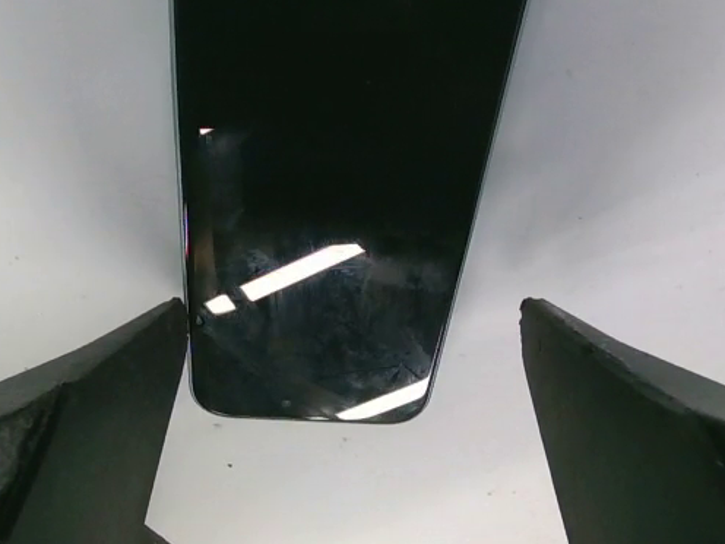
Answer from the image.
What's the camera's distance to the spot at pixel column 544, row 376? Around 0.131 m.
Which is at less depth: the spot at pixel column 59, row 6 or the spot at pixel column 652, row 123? The spot at pixel column 59, row 6 is closer.
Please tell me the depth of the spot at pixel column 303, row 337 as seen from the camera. About 0.162 m from the camera.
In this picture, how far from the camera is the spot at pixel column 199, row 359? The spot at pixel column 199, row 359 sits about 0.165 m away.
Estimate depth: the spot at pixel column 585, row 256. Depth: 0.160 m.
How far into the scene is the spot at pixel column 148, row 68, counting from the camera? Depth: 0.122 m.
